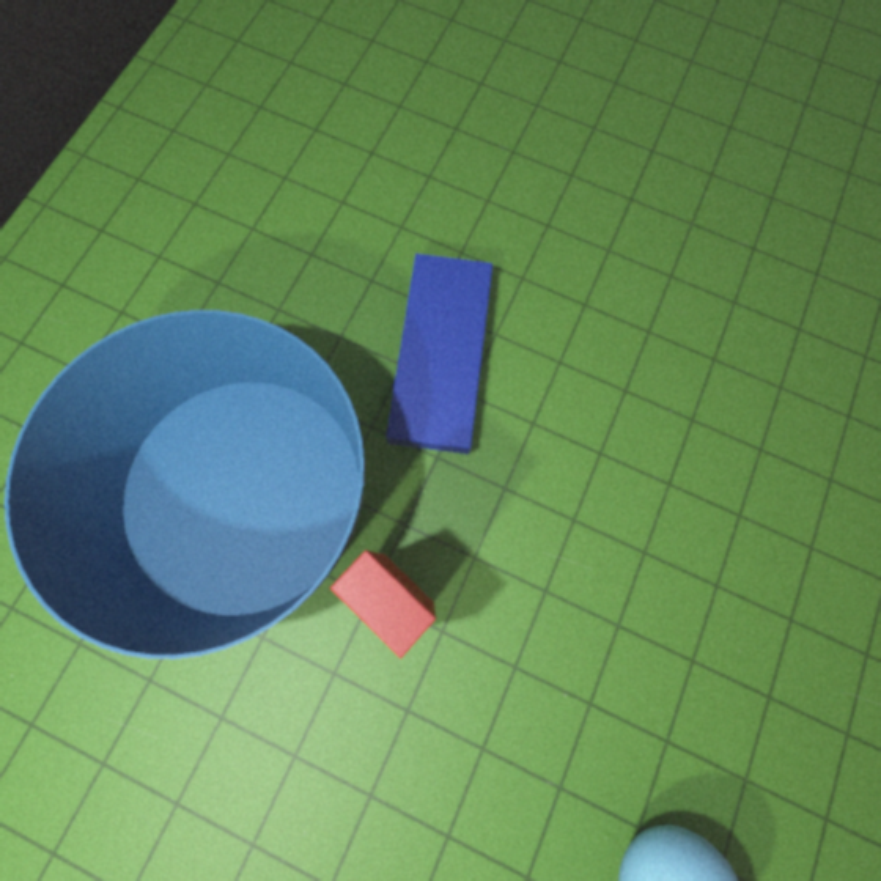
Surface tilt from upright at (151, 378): 8 degrees
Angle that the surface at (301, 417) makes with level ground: 0 degrees
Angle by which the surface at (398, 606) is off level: 0 degrees
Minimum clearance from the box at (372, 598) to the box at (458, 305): 8 cm
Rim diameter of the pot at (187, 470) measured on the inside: 19 cm
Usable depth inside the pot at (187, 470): 9 cm
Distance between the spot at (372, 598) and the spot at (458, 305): 23 cm
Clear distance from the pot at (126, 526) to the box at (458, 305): 2 cm
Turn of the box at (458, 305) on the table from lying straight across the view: 83 degrees
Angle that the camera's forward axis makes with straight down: 14 degrees
